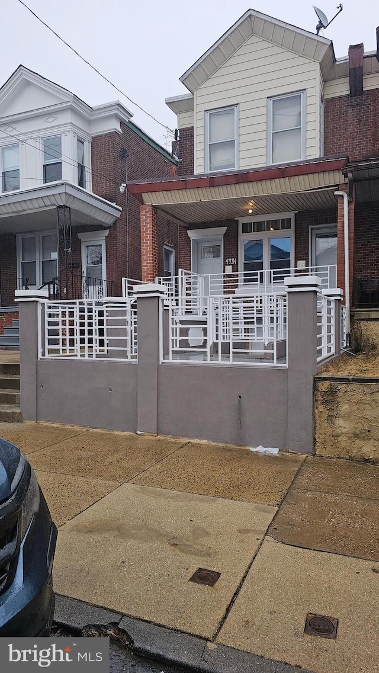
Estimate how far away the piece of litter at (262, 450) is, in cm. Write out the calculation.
Endpoints: (249, 448), (278, 452)
Actual size: about 36.3 cm
Size in pixels = sqrt((278 - 249)^2 + (452 - 448)^2) = 29 px
Focal length: about 460 px
Distance from the camera = focal length * actual size / size in pixels = 460 * 36.3 / 29 = 575.8 cm
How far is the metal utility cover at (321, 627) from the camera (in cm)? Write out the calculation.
Endpoints: (305, 623), (337, 629)
Actual size: about 17.8 cm
Size in pixels = sqrt((337 - 305)^2 + (629 - 623)^2) = 33 px
Distance from the camera = focal length * actual size / size in pixels = 460 * 17.8 / 33 = 248.1 cm
